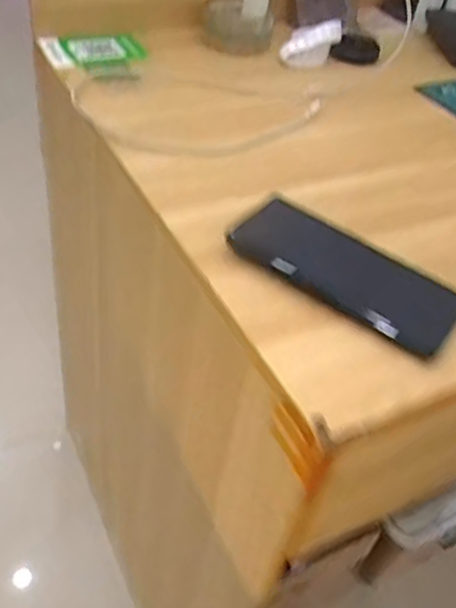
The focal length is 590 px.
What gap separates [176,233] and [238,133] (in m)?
0.184

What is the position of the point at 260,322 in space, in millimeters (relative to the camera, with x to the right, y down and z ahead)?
(21, 12, 389)

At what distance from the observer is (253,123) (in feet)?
1.953

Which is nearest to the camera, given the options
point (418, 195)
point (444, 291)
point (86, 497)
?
point (444, 291)

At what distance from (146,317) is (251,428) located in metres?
0.189

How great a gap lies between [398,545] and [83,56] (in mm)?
828

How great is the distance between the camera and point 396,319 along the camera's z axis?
421 mm

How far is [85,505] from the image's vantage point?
3.813ft

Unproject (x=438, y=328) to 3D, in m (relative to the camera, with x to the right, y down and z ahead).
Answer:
(0.143, 0.016, 0.414)

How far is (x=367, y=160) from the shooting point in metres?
0.571

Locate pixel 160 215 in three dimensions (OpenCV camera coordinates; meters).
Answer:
(-0.054, -0.071, 0.463)

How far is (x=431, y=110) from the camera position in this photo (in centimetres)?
66.7

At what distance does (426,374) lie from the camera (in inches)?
14.73

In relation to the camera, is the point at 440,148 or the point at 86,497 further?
the point at 86,497

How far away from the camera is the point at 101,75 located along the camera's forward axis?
633 millimetres

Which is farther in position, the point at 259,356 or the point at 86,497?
the point at 86,497

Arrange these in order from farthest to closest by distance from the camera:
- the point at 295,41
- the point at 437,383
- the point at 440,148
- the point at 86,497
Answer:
1. the point at 86,497
2. the point at 295,41
3. the point at 440,148
4. the point at 437,383

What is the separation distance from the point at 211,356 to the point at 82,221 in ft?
1.139

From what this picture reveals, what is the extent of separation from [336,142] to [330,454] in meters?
0.348

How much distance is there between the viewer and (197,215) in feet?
1.483

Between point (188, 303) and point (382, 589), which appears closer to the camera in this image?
point (188, 303)

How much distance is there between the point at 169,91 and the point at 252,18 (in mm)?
195

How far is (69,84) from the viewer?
1.974ft
